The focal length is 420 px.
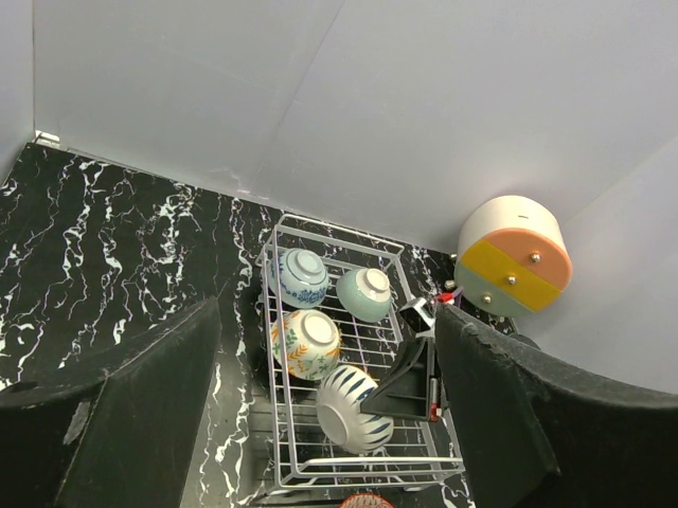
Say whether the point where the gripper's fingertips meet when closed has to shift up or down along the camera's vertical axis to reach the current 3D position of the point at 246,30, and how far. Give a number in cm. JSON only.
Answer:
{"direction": "up", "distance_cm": 38.8}

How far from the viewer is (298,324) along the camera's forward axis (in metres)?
0.617

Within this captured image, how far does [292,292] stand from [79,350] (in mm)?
310

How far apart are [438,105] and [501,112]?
13.9 cm

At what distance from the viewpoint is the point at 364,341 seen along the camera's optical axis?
0.784m

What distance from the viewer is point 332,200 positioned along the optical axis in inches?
37.11

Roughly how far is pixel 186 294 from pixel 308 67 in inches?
17.43

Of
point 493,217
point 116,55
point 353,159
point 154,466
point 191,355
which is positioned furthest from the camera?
point 493,217

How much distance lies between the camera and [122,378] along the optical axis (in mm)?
81

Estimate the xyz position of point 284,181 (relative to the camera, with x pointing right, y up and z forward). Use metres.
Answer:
(-0.100, 0.161, 0.888)

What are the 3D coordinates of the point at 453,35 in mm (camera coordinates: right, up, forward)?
(214, 386, 716)

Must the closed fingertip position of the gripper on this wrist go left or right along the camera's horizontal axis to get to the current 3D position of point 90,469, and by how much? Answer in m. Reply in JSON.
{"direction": "left", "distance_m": 0.040}

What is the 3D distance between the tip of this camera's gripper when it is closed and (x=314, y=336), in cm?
47.0

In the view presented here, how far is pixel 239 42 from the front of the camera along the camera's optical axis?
0.681m

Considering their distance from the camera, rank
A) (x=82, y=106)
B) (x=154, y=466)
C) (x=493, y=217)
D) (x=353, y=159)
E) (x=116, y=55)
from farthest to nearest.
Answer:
(x=493, y=217)
(x=353, y=159)
(x=82, y=106)
(x=116, y=55)
(x=154, y=466)

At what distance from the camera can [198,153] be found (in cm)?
81.3

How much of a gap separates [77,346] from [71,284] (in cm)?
10.2

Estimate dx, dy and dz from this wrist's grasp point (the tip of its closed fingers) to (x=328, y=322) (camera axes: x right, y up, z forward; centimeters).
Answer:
(-0.2, -8.2, 49.4)

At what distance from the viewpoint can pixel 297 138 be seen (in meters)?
0.819

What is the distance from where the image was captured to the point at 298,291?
2.240ft

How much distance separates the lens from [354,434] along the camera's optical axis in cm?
49.3

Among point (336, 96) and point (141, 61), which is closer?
point (141, 61)

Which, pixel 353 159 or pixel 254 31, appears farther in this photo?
pixel 353 159

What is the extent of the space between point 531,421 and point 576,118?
972mm

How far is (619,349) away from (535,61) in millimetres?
621

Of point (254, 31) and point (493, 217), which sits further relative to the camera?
point (493, 217)

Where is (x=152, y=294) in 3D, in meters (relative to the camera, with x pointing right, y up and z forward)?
(-0.277, -0.058, 0.640)
